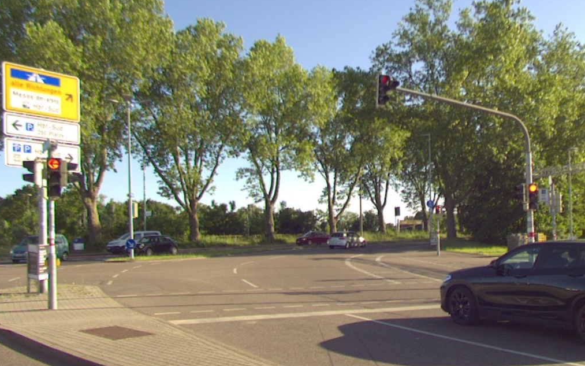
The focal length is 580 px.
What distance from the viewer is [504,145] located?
1900 inches

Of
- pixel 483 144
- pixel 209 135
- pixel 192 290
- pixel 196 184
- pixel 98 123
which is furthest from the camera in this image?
pixel 196 184

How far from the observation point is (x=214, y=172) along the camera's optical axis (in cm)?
6037

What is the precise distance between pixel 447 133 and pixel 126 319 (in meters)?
38.5

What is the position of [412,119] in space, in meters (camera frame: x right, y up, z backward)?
(9.81, 4.99, -46.92)

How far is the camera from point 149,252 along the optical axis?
129 feet

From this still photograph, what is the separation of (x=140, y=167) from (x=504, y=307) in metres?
54.9

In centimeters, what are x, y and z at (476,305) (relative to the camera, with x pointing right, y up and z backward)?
(320, -206, -963)

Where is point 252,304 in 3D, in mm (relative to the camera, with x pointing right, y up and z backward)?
(-914, -2717, -13281)

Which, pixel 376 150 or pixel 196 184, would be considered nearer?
pixel 196 184

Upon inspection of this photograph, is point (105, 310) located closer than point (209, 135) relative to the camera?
Yes

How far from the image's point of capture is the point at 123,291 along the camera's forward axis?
16.7 metres

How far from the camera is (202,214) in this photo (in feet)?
244

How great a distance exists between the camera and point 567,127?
52005 mm

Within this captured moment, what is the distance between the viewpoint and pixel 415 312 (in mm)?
11534

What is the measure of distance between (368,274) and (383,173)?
55.7 m

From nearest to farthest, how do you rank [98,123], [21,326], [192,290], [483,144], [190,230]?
1. [21,326]
2. [192,290]
3. [483,144]
4. [98,123]
5. [190,230]

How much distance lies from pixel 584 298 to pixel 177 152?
5058cm

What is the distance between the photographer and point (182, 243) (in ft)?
195

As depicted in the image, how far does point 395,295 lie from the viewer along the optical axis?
50.0 feet

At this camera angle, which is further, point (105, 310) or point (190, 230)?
point (190, 230)

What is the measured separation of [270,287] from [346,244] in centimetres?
2968

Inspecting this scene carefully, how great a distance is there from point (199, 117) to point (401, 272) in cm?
3992
